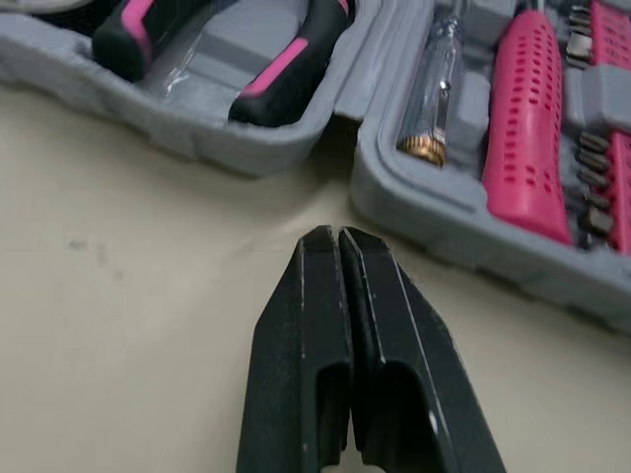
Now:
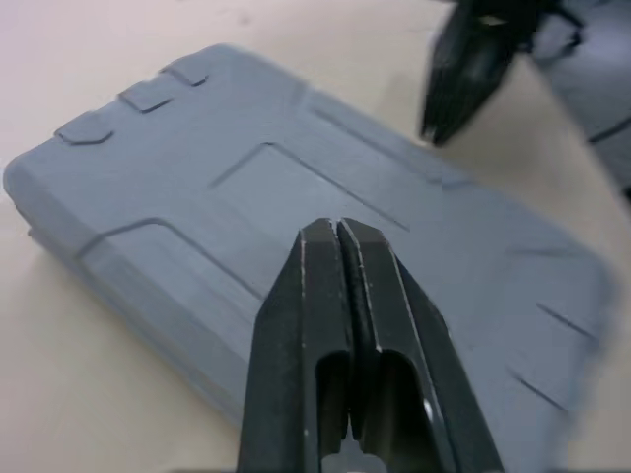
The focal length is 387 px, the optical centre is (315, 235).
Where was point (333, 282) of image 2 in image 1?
on the gripper
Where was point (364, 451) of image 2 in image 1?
on the gripper
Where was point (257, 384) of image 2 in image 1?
on the gripper
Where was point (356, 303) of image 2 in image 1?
on the gripper
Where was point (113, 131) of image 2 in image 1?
out of view
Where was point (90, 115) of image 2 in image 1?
out of view
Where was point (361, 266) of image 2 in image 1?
on the gripper
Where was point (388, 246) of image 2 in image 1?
on the gripper
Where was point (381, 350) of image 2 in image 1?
on the gripper
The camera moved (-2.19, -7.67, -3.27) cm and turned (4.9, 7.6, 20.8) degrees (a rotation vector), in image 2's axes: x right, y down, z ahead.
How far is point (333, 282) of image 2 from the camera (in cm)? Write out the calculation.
Same point in image 1: it moves with the camera, so can't triangulate
Depth ~ 6.6 cm
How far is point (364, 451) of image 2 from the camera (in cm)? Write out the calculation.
Same point in image 1: it moves with the camera, so can't triangulate
Depth ~ 6.3 cm
